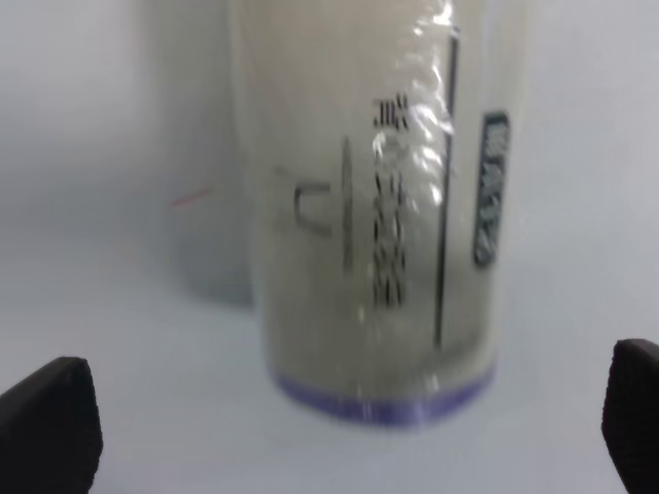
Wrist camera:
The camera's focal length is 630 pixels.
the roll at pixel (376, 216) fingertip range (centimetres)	3.7
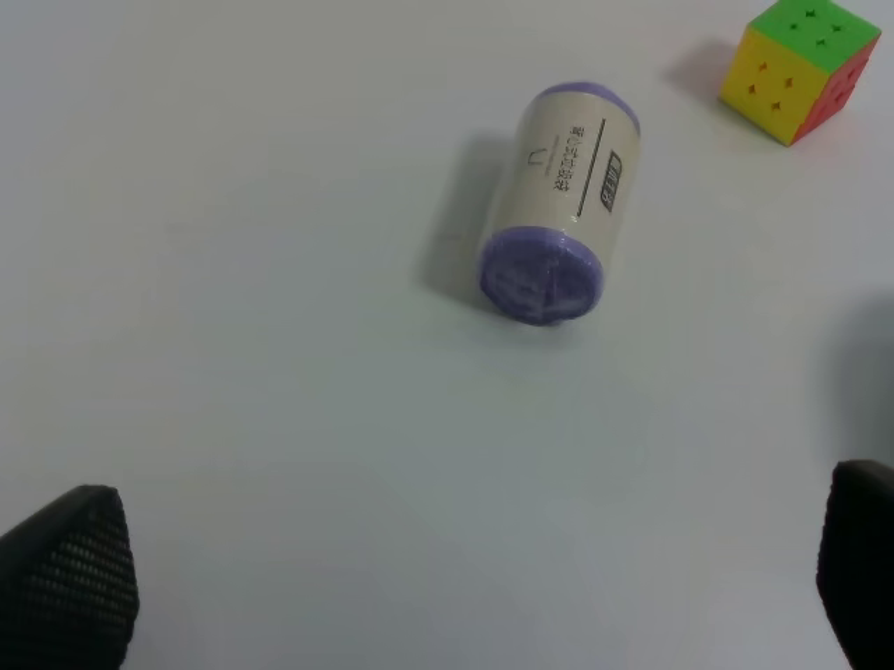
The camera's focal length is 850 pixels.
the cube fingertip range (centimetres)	43.4
